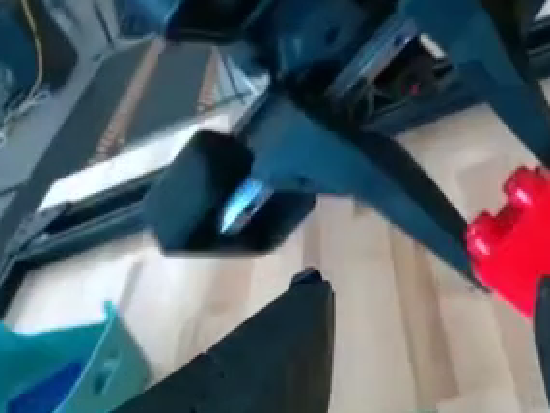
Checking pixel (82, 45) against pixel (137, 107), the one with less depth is pixel (137, 107).
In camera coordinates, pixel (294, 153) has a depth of 0.19 meters.
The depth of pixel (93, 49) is 4.48 meters.
